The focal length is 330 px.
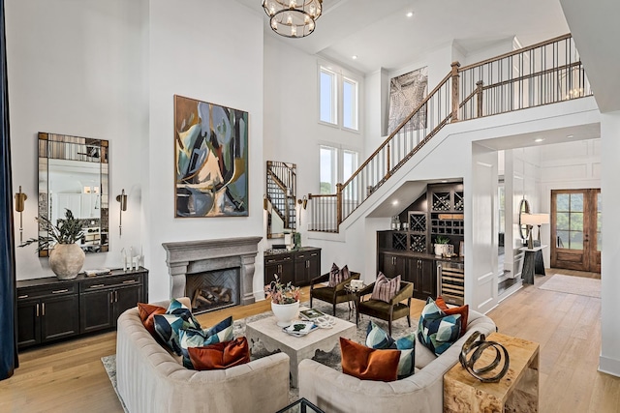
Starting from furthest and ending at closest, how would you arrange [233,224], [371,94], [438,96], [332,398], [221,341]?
1. [371,94]
2. [438,96]
3. [233,224]
4. [221,341]
5. [332,398]

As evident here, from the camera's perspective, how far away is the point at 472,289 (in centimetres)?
541

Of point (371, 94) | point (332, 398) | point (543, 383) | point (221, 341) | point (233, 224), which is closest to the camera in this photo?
point (332, 398)

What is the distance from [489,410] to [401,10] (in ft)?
23.3

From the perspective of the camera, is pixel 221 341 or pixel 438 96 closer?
pixel 221 341

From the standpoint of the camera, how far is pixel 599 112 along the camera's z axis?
4066 mm

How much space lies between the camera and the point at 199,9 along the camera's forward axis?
5492 mm

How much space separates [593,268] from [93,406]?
11.1 m

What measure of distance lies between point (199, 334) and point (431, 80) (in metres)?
8.30

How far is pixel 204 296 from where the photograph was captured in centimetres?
577

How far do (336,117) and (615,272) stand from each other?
22.8 feet

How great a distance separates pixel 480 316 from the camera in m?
3.03

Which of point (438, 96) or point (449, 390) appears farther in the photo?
point (438, 96)

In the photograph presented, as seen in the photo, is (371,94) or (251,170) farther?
(371,94)

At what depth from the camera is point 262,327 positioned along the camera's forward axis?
3.74 m

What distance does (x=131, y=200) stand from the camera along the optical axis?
17.6 ft

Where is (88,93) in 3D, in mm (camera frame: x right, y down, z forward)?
(-3327, -1703, 4992)

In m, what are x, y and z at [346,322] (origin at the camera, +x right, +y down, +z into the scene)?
(0.43, 1.37, 3.90)

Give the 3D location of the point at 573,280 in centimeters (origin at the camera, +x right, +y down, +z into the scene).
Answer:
(624, 177, 788)

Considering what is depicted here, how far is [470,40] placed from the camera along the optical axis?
7934 mm

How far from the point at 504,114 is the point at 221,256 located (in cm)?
499

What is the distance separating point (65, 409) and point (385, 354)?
292cm

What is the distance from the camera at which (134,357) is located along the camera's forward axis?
2.56 m
